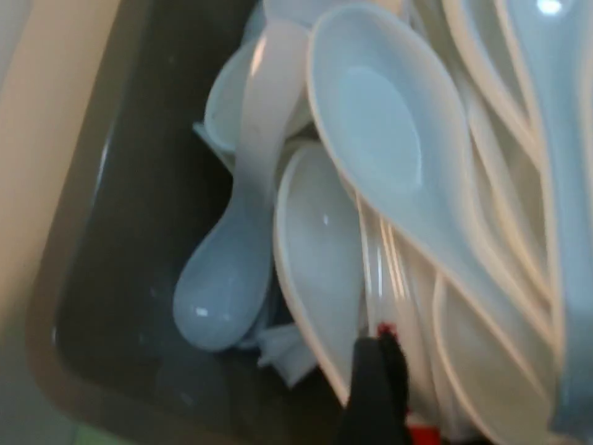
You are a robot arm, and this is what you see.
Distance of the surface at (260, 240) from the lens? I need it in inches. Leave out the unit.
8.5
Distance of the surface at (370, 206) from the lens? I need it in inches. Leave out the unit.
6.0
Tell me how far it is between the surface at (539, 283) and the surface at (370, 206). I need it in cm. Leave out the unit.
4.6
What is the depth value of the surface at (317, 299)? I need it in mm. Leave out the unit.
180
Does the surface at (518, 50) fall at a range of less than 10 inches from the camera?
Yes
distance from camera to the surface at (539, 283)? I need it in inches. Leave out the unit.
5.3
